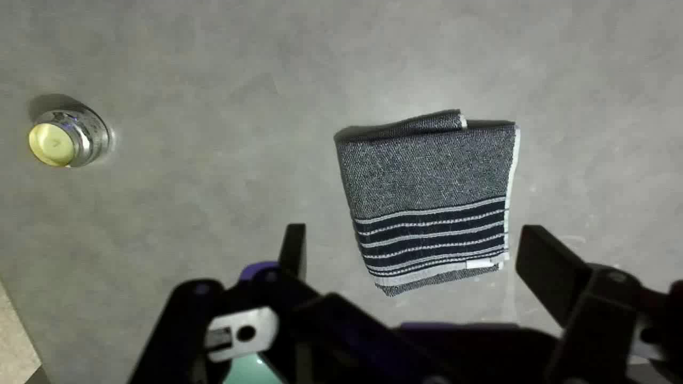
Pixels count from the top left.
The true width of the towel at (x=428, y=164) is 235 millimeters.
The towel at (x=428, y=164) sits 533 millimeters from the camera.
